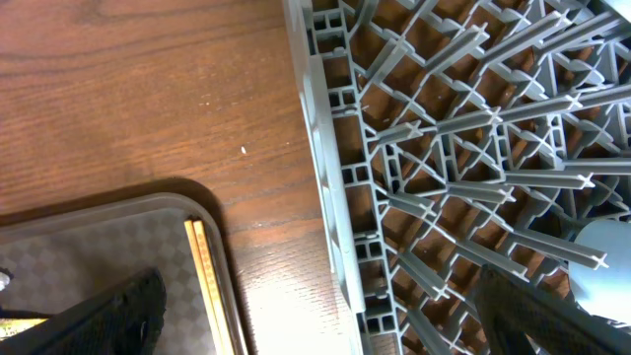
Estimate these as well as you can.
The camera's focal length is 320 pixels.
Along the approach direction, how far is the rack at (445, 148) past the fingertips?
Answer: ~19.6 cm
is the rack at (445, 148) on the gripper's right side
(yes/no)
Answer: Yes
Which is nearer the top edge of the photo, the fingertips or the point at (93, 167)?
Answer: The point at (93, 167)
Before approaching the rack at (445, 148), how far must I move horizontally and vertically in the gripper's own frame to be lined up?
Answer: 11.6 cm right and 2.4 cm down
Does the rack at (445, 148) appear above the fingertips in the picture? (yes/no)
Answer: Yes
